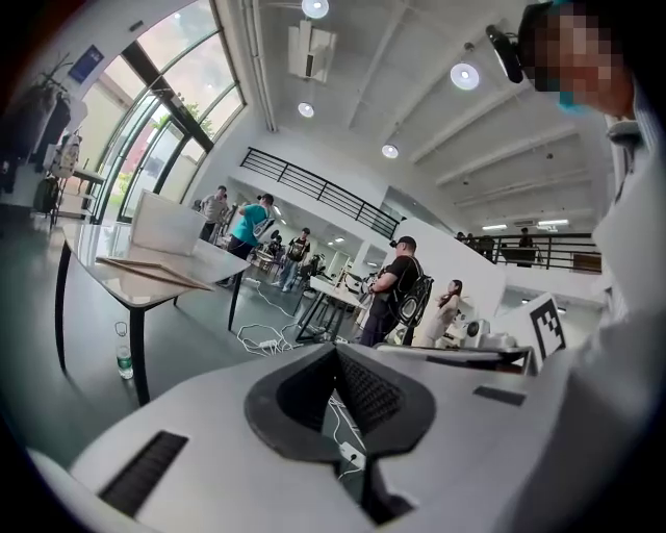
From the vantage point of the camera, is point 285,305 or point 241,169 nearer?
point 285,305

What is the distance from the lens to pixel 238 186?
5296mm

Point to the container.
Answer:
[168,224]

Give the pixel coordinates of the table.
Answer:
(147, 293)

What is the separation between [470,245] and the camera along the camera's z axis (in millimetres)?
4340

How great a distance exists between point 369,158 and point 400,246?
18.223 feet

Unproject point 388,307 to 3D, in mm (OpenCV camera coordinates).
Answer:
(499, 358, 1297)

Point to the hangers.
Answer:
(157, 274)

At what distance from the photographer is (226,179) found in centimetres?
434.2

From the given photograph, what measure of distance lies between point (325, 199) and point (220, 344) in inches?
207.16

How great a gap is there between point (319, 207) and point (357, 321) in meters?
3.806

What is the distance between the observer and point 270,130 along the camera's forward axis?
4.641 metres

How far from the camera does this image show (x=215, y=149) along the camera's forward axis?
127.55 inches

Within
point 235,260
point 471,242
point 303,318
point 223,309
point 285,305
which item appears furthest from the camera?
point 471,242

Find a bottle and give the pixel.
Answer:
(126, 361)

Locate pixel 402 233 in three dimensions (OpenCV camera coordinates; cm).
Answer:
(243.2, -113.1, 505.8)

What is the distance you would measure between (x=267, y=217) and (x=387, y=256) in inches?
170.27

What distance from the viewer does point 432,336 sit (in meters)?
1.658

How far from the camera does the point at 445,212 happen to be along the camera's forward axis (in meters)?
6.187

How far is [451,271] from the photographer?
8.847 feet

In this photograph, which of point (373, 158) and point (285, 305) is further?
point (373, 158)
